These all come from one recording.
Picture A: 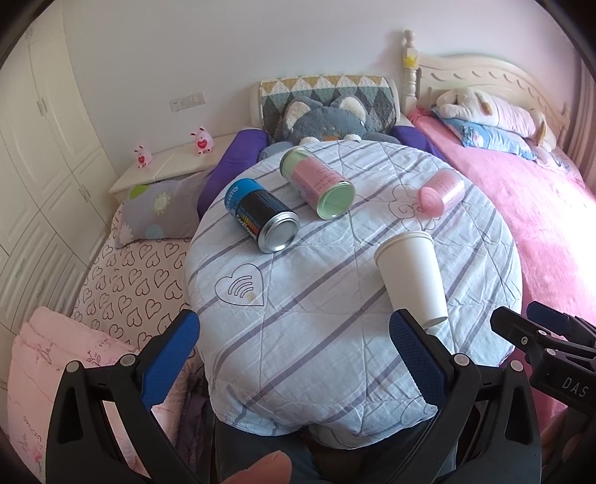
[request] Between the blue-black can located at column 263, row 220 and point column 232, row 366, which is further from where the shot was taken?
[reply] The blue-black can located at column 263, row 220.
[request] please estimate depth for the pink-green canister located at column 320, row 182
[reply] About 313 mm.
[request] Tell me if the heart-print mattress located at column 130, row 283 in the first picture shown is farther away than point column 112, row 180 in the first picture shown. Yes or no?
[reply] No.
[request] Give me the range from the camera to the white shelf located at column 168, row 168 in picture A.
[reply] About 1175 mm.
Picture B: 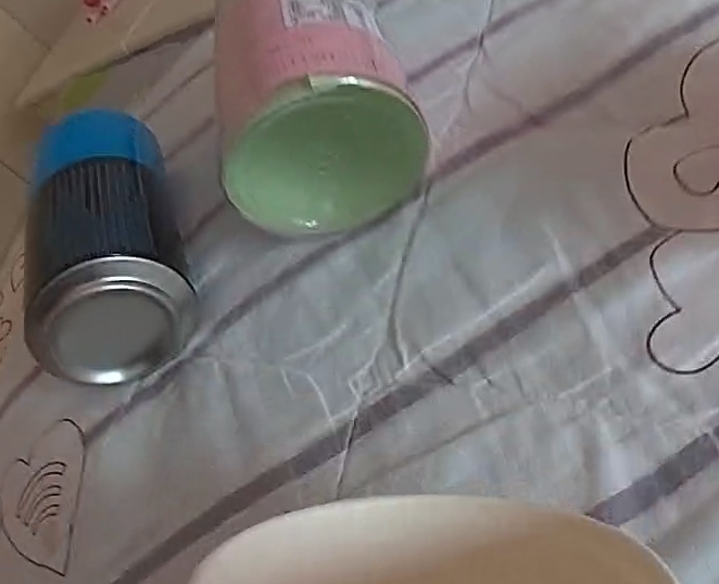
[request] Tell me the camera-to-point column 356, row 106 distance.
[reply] About 198 mm.
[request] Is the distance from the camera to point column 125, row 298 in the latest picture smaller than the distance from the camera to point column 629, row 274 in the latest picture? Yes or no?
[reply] No.
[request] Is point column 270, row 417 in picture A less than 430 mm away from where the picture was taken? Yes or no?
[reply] Yes.
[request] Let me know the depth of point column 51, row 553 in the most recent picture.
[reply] About 232 mm.
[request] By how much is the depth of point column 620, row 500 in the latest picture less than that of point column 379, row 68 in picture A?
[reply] 773 mm.
